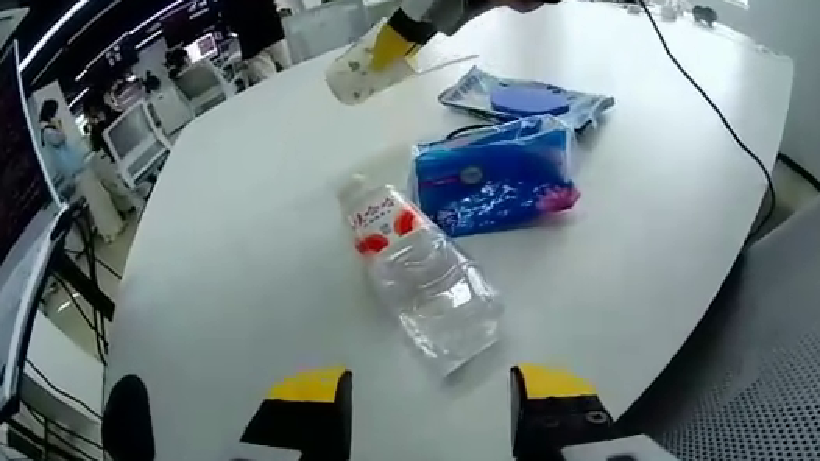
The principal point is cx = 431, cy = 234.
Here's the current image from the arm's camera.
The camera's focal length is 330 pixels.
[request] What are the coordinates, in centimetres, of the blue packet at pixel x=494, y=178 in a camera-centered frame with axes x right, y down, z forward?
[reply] (5.3, -3.9, 26.6)
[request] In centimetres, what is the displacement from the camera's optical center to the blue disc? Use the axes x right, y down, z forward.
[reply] (10.5, -16.1, 39.5)
